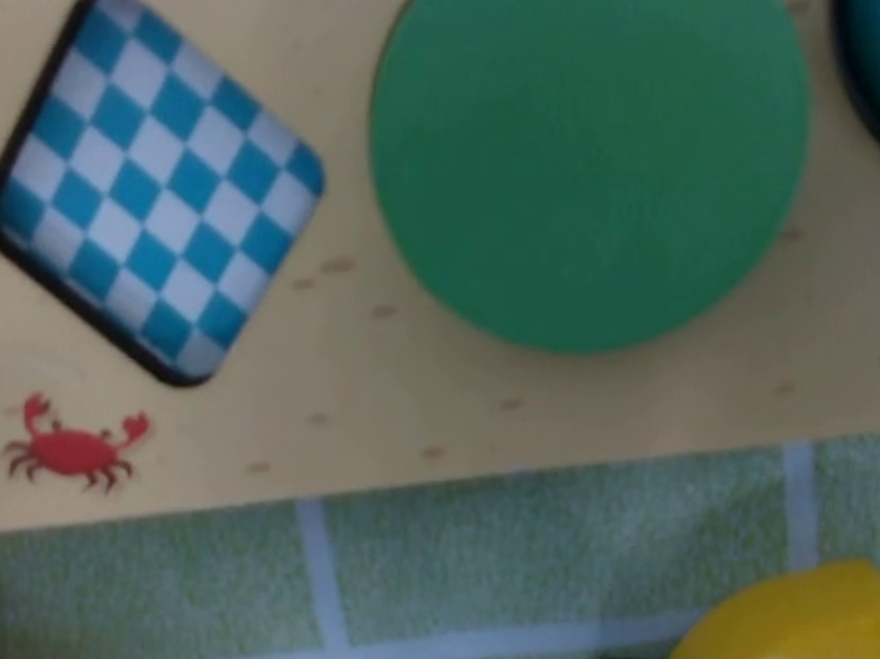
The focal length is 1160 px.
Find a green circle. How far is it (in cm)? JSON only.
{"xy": [589, 150], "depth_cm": 9.4}
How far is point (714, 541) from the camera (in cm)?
12.0
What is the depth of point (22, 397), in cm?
11.5
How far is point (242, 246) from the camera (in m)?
0.112
